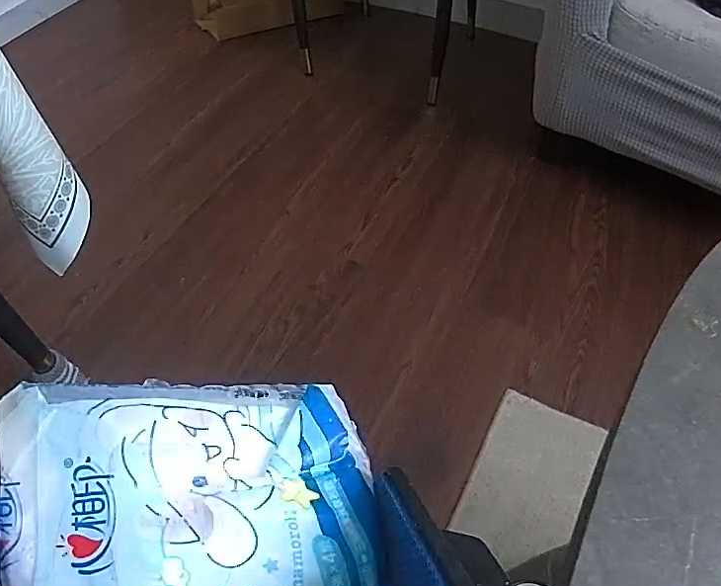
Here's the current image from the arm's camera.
- nearer the camera? the surface at x=36, y=493 or the surface at x=282, y=60
A: the surface at x=282, y=60
B: the surface at x=36, y=493
- B
- what depth is the surface at x=449, y=128 at
A: 77.1 cm
B: 118.7 cm
- B
- In this image, is the surface at x=611, y=190 over 200 cm away from the camera?
A: Yes
B: No
- B
- How far would I have to move to get from the surface at x=449, y=128 to the surface at x=53, y=394 in a straight line?
A: 116.3 cm
B: 80.4 cm
- A
- Depth reading at the surface at x=511, y=325?
A: 54.1 cm
B: 85.8 cm
- B
